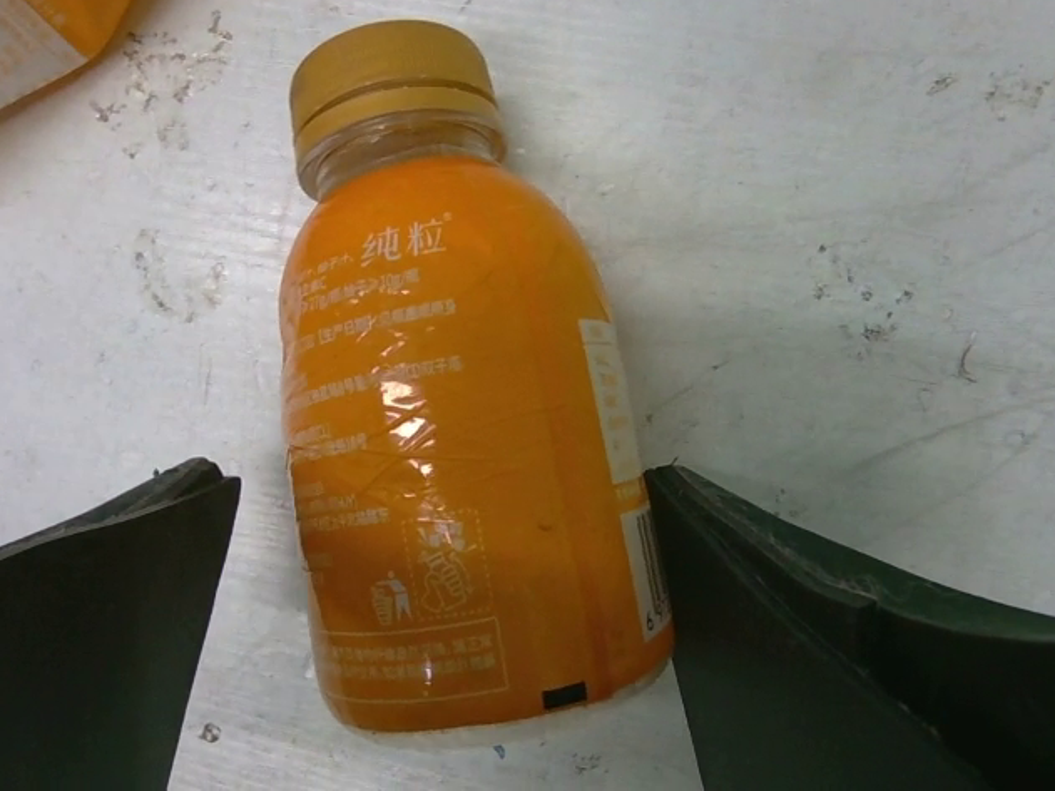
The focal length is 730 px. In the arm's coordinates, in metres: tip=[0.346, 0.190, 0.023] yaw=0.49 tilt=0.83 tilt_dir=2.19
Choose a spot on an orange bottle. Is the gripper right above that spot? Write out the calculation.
Orange bottle: at (492, 611)
Spot straight below the gripper: (434, 477)
Error right in the picture: about 0.016 m
Error up in the picture: about -0.010 m
Picture right, in the arm's axes = (cos(yaw), sin(yaw)) = (cos(0.49), sin(0.49)) = (0.882, 0.471)
Picture up, in the arm's axes = (-sin(yaw), cos(yaw)) = (-0.471, 0.882)
Move = error right * picture right + error up * picture up = 0.016 * (0.882, 0.471) + (-0.010) * (-0.471, 0.882) = (0.019, -0.001) m
Target = tip + move = (0.346, 0.190) + (0.019, -0.001) = (0.365, 0.189) m
Length of the move = sqrt(0.019^2 + (-0.001)^2) = 0.019 m
Lined up (within 0.02 m)? 0.019 < 0.02, so yes
